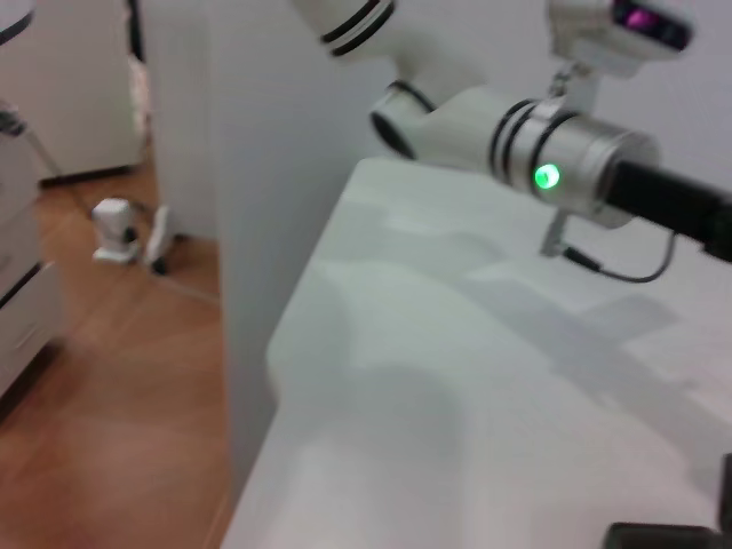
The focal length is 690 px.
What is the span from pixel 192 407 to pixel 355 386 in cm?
94.4

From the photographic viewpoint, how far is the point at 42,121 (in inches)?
73.27

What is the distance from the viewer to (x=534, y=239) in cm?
68.0

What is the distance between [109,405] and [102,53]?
1.021 metres

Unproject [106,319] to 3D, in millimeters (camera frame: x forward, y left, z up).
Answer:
(1526, 583, -93)

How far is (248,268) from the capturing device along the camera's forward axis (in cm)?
88.3

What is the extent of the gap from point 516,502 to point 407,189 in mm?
396

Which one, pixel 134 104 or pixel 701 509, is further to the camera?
pixel 134 104

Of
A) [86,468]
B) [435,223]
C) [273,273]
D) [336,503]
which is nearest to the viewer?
[336,503]

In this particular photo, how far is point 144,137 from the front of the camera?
2.141m

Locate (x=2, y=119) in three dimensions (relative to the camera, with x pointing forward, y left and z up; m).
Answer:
(1.195, 0.634, 0.270)

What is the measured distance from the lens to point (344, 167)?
798mm

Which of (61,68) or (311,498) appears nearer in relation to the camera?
(311,498)

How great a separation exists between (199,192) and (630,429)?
1.435 m

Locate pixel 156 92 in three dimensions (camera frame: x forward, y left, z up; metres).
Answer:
(1.616, 0.504, 0.429)

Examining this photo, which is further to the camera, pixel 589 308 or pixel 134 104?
pixel 134 104

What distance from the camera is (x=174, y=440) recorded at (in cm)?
126.5

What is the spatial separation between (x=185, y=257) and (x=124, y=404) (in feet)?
1.712

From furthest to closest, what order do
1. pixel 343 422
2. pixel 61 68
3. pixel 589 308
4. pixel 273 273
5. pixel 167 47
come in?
pixel 61 68 > pixel 167 47 > pixel 273 273 > pixel 589 308 > pixel 343 422

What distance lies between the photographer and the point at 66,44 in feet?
5.876

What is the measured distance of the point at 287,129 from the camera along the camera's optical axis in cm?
77.9

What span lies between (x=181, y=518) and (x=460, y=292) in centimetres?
77.3

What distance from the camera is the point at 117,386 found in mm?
1362
